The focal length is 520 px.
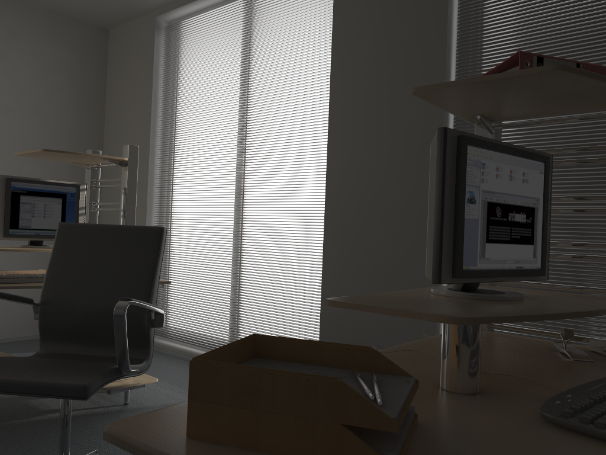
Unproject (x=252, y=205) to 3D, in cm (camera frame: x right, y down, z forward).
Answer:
(-38, -16, 390)

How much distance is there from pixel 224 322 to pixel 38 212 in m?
1.67

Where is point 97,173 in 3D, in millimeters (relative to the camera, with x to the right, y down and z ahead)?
(-1438, -379, 3669)

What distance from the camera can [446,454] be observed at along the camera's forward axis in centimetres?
75

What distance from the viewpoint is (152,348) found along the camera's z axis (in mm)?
2203

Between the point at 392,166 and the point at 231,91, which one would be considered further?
the point at 231,91

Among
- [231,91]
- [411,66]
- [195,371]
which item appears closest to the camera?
[195,371]

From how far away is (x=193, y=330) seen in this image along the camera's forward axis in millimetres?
4285

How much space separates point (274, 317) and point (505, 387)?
269 centimetres

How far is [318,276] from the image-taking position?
11.4 feet

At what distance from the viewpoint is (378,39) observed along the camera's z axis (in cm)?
317

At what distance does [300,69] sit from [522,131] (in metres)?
1.74

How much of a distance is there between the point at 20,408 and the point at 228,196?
207 cm

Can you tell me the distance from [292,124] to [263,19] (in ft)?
3.30

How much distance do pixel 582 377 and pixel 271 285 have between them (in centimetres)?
267

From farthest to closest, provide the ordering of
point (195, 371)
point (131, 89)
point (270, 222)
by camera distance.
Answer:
point (131, 89), point (270, 222), point (195, 371)

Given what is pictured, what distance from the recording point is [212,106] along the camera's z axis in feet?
14.0

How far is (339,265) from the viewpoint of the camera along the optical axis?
329 cm

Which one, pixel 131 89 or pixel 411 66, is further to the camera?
pixel 131 89

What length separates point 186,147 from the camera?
4.49 m

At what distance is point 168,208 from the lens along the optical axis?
186 inches

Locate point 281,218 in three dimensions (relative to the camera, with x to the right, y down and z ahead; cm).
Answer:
(-15, -6, 371)

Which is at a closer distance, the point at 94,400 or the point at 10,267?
the point at 94,400
